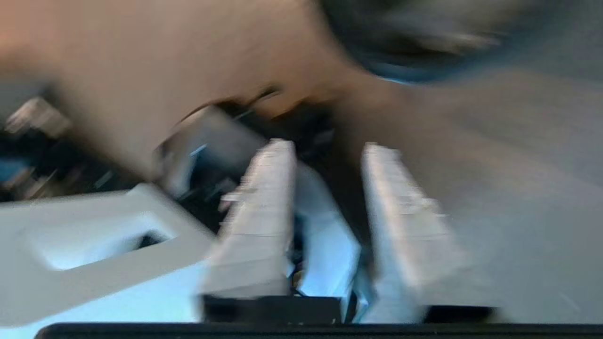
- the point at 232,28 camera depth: 744 millimetres
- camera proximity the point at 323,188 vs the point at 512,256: The point at 323,188
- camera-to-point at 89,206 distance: 380 millimetres
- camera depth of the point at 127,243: 389 millimetres
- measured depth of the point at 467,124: 555 millimetres
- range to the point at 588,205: 507 millimetres
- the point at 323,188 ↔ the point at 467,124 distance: 304 millimetres
